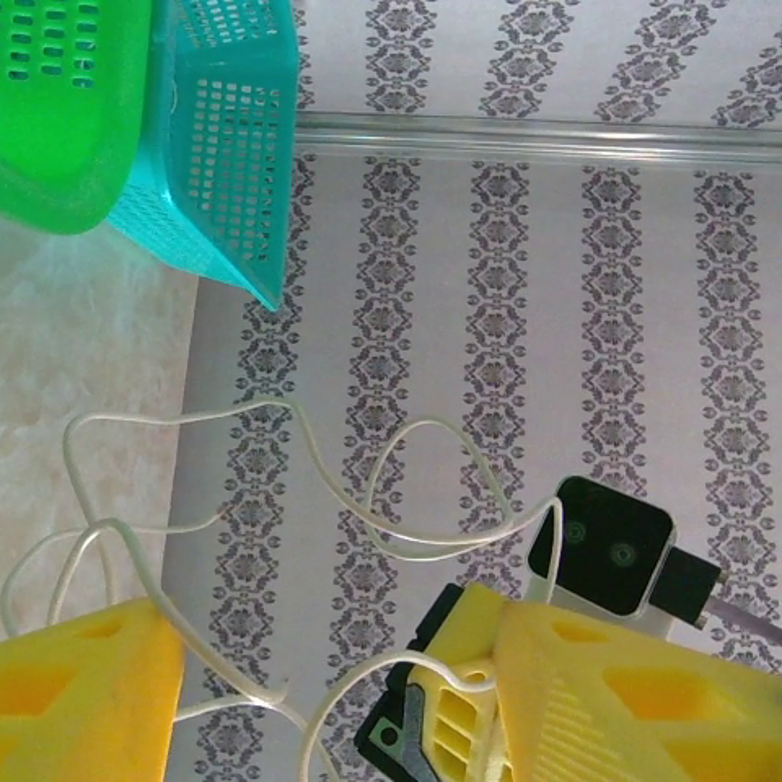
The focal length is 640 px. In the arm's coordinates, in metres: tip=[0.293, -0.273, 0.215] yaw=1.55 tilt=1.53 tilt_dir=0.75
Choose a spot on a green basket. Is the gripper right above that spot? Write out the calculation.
Green basket: pixel (8, 101)
Going straight down, the gripper lands: left of the picture
Error right in the picture ≈ 0.176 m
Error up in the picture ≈ -0.095 m
Picture right, in the arm's axes = (cos(yaw), sin(yaw)) = (cos(1.55), sin(1.55)) = (0.021, 1.000)
Picture up, in the arm's axes = (-sin(yaw), cos(yaw)) = (-1.000, 0.021)
Move = error right × picture right + error up × picture up = 0.176 × (0.021, 1.000) + (-0.095) × (-1.000, 0.021) = (0.099, 0.174) m
Target = tip + move = (0.293, -0.273) + (0.099, 0.174) = (0.392, -0.099) m
Distance to move = √(0.099² + 0.174²) = 0.200 m
Lined up (within 0.02 m)? 0.200 ≥ 0.02, so no
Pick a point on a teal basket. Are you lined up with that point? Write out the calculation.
Teal basket: pixel (201, 227)
Going straight down, the gripper lands: left of the picture
Error right in the picture ≈ 0.185 m
Error up in the picture ≈ -0.190 m
Picture right, in the arm's axes = (cos(yaw), sin(yaw)) = (cos(1.55), sin(1.55)) = (0.021, 1.000)
Picture up, in the arm's axes = (-sin(yaw), cos(yaw)) = (-1.000, 0.021)
Move = error right × picture right + error up × picture up = 0.185 × (0.021, 1.000) + (-0.190) × (-1.000, 0.021) = (0.194, 0.181) m
Target = tip + move = (0.293, -0.273) + (0.194, 0.181) = (0.487, -0.092) m
Distance to move = √(0.194² + 0.181²) = 0.265 m
Lined up (within 0.02 m)? 0.265 ≥ 0.02, so no
